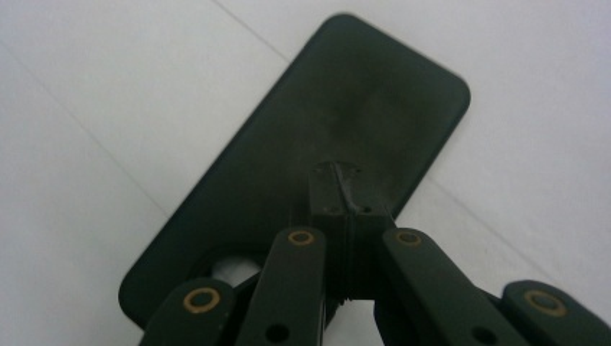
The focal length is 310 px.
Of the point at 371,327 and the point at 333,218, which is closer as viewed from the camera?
the point at 333,218

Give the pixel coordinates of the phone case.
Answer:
(301,166)

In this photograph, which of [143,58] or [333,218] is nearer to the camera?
[333,218]

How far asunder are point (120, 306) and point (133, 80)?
105mm

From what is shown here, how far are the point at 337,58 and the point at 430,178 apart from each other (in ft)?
0.23

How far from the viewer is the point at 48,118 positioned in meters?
0.15

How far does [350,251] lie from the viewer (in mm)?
76

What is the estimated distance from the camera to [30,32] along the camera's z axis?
0.536 ft

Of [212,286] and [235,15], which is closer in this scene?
[212,286]

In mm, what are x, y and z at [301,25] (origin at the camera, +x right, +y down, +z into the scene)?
(-2, -75, 158)

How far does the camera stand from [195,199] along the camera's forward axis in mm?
132

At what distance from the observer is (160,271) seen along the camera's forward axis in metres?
0.13

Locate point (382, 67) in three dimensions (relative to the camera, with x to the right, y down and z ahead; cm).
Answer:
(3.5, -4.8, 14.2)

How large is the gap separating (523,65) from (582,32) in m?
0.03

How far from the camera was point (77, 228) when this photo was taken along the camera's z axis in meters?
0.14

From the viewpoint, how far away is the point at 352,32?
146 mm

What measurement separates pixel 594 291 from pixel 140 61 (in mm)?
229

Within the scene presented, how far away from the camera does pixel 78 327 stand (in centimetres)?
13.3
